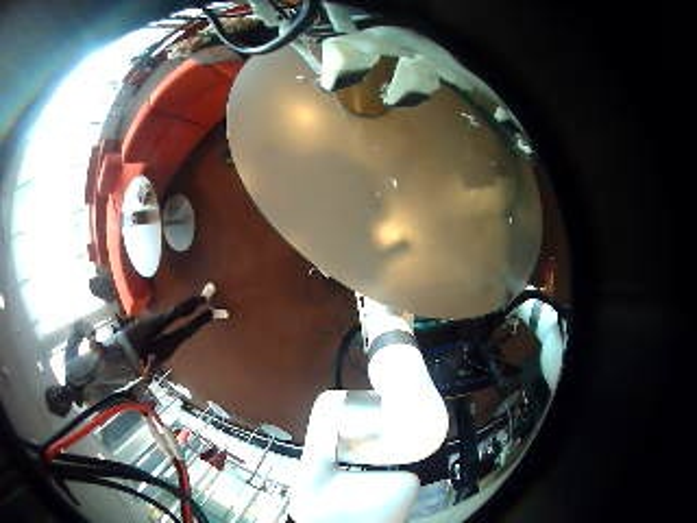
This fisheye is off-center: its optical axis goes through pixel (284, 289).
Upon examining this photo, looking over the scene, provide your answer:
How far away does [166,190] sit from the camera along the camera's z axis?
1.367m

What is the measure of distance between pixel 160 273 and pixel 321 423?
2541 mm

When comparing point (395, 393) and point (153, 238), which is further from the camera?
point (153, 238)

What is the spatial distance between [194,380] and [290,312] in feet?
9.743

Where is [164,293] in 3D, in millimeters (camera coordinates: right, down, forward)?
(-1741, 45, 2062)

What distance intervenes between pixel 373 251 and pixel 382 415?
0.811 ft

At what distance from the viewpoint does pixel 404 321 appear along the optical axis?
27.4 cm

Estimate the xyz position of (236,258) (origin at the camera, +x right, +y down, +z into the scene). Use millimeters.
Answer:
(-391, -265, 1311)

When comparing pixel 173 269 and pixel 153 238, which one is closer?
pixel 153 238

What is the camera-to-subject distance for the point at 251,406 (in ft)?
7.380

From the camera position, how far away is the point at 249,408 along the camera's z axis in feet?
7.631

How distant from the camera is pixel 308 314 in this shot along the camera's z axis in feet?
4.044

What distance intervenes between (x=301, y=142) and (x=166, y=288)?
2432 mm

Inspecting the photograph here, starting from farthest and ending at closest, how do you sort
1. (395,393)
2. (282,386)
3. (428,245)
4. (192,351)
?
(192,351)
(282,386)
(428,245)
(395,393)

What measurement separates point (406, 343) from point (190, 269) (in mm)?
1863

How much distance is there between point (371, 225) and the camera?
0.247 metres

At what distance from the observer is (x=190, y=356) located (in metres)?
2.430

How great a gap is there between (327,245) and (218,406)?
4007mm

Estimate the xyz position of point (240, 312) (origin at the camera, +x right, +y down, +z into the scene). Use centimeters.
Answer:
(-40.6, 21.6, 151.4)

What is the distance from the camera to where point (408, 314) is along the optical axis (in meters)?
0.304

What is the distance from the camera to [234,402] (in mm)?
2453

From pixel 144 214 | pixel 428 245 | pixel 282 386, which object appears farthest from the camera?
pixel 282 386

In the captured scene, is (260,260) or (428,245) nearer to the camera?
(428,245)
